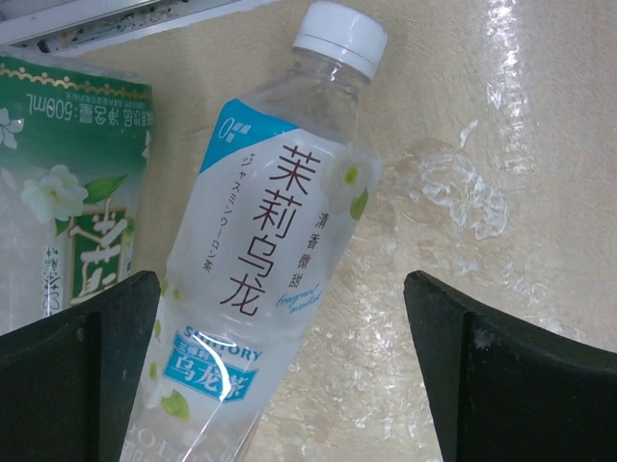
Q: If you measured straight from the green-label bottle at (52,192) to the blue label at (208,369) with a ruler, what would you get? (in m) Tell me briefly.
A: Around 0.082 meters.
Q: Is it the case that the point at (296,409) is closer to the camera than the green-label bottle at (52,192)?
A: No.
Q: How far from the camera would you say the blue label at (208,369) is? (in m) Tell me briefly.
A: 0.149 meters or so.
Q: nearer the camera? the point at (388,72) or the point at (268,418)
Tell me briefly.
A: The point at (388,72) is nearer the lens.
